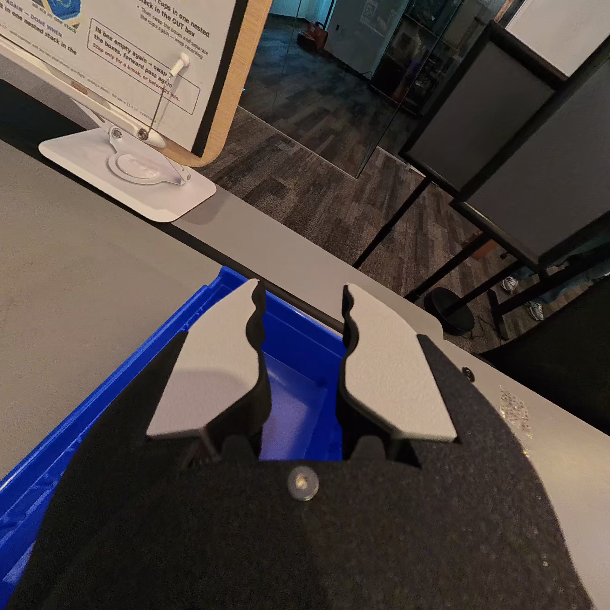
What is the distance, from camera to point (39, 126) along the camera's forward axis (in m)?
0.418

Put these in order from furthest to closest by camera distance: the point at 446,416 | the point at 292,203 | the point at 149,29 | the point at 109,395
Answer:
the point at 292,203 > the point at 149,29 > the point at 109,395 > the point at 446,416

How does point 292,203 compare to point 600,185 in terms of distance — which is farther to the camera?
point 292,203

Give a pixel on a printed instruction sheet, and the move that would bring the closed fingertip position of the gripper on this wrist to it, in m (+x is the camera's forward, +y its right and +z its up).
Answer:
(138, 49), offset (0.130, -0.177, 0.262)

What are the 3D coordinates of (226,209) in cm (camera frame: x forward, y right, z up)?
(49.1, -15.1, 18.4)

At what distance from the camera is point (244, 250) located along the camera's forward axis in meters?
0.454

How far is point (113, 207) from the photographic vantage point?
39.2 centimetres

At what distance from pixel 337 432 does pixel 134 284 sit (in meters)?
0.315

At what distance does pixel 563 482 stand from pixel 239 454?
0.747m

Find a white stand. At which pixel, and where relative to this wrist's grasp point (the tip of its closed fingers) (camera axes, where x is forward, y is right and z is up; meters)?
(132, 175), offset (0.285, -0.288, 0.207)

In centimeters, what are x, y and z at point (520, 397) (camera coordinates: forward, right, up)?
(59.3, 50.0, -21.5)

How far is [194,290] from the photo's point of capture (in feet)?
1.215

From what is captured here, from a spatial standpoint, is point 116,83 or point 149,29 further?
point 116,83

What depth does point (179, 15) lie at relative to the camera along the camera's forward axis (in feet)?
0.839

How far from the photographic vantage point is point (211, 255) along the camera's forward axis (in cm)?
41.8

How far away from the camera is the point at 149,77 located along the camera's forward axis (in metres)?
0.282

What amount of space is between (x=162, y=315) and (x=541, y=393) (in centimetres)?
107.6

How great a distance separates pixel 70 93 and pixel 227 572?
1.480 ft

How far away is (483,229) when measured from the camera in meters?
0.591
